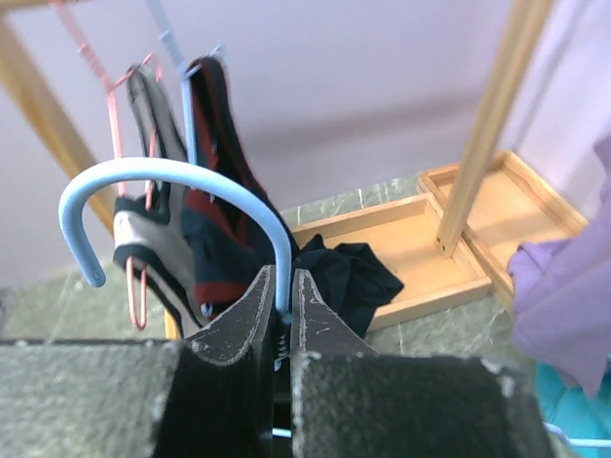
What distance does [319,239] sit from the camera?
635 mm

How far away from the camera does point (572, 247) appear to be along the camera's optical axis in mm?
578

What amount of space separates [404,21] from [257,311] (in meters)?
0.69

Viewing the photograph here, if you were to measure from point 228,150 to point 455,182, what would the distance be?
1.271 ft

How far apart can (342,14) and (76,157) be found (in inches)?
17.82

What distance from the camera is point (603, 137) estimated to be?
26.60 inches

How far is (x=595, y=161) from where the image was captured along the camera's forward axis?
2.313 ft

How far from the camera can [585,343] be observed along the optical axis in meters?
0.40

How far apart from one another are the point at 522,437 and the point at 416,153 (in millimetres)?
912

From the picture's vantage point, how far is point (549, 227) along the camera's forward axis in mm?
797

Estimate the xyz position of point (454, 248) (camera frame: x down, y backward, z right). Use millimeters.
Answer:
(38, -741, 288)

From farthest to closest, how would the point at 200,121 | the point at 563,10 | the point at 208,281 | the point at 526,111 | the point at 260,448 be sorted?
the point at 526,111 → the point at 563,10 → the point at 200,121 → the point at 208,281 → the point at 260,448

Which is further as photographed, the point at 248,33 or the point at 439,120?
the point at 439,120

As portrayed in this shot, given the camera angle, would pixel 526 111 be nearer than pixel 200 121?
No

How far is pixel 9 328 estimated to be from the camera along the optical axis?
73.6 centimetres

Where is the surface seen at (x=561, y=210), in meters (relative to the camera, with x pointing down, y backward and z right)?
(-0.038, -0.784, 0.528)

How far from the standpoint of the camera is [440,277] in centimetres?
73.6

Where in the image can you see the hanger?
(150,168)
